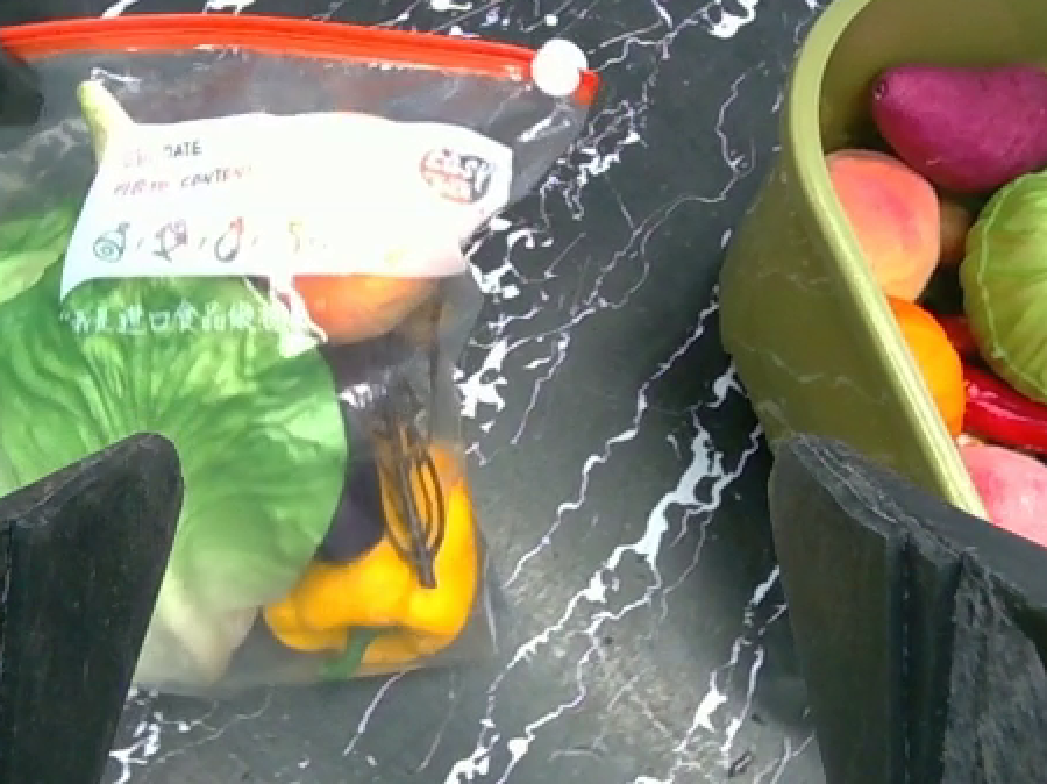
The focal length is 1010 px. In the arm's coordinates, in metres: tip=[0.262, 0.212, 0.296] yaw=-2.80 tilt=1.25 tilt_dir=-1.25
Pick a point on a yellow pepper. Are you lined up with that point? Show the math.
Yellow pepper: pixel (403, 573)
Going straight down, the gripper lands at: (446, 618)
Error right in the picture ~ -0.015 m
Error up in the picture ~ 0.013 m
Picture right, in the arm's axes = (cos(yaw), sin(yaw)) = (cos(-2.80), sin(-2.80)) = (-0.942, -0.335)
Picture up, in the arm's axes = (-sin(yaw), cos(yaw)) = (0.335, -0.942)
Move = error right * picture right + error up * picture up = -0.015 * (-0.942, -0.335) + 0.013 * (0.335, -0.942) = (0.018, -0.007) m
Target = tip + move = (0.262, 0.212) + (0.018, -0.007) = (0.280, 0.205) m
Length of the move = sqrt(0.018**2 + (-0.007)**2) = 0.019 m
Lined up (within 0.02 m)? 0.019 < 0.02, so yes
